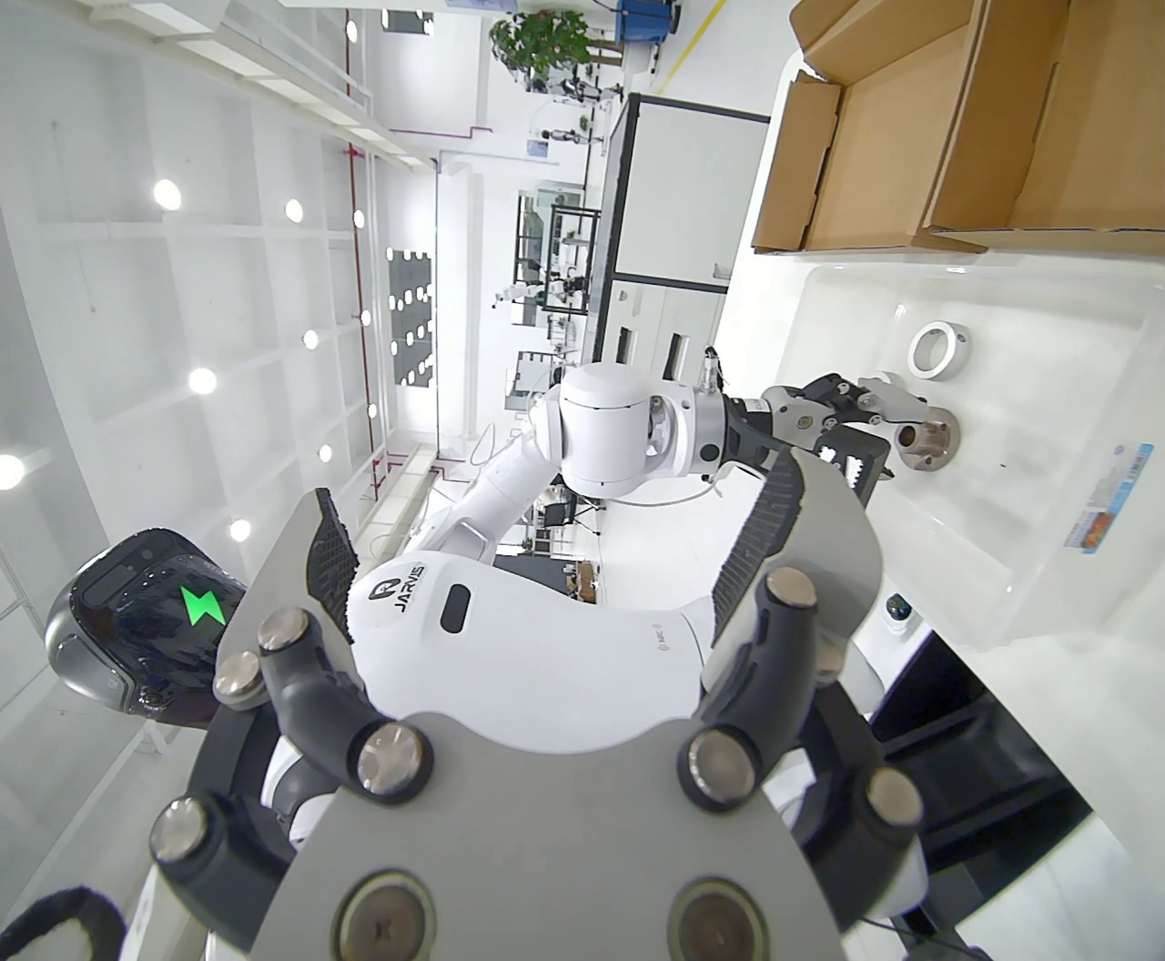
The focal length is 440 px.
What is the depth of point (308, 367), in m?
5.295
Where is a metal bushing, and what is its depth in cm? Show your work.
Position in the image: (924, 445)
Endpoints: (919, 424), (945, 464)
Size in the image = √((945 - 919)² + (464 - 424)²) = 48 px
Real size ≈ 3.9 cm
Distance = focal length × real size / size in the image = 440 × 3.9 / 48 = 35.8 cm
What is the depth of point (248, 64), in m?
3.362
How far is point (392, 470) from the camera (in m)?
7.189
